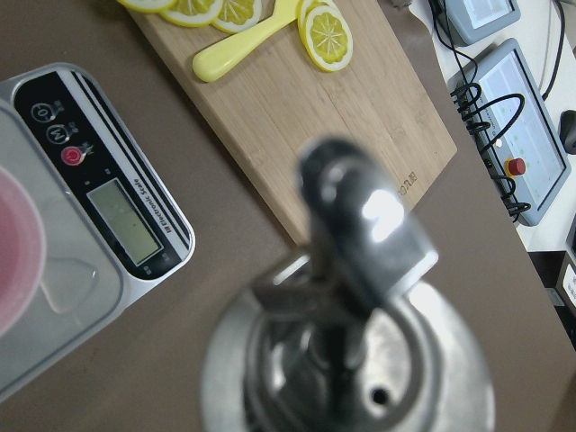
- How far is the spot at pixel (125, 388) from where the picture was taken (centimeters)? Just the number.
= 27.3
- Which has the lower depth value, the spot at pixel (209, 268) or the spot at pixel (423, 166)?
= spot at pixel (209, 268)
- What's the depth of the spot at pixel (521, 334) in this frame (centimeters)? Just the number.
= 54.8
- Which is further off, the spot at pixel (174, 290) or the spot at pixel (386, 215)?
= spot at pixel (174, 290)
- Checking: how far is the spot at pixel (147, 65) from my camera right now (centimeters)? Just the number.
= 30.4
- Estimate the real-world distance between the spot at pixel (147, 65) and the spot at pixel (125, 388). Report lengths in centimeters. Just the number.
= 22.6
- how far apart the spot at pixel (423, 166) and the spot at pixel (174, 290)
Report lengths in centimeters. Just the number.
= 28.8
